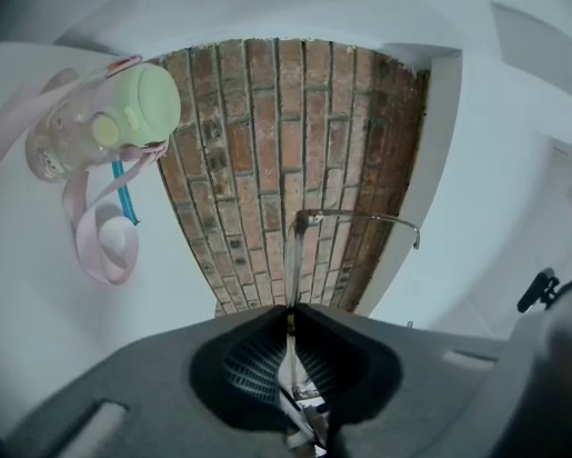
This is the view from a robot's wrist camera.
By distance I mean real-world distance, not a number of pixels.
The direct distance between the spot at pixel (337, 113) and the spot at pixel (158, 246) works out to 520mm.
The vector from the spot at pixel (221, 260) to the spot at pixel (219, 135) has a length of 386mm.
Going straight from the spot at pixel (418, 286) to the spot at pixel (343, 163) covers 634mm.
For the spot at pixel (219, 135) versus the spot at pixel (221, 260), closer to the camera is the spot at pixel (219, 135).
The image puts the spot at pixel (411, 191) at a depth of 413mm.
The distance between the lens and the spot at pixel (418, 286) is 600mm.
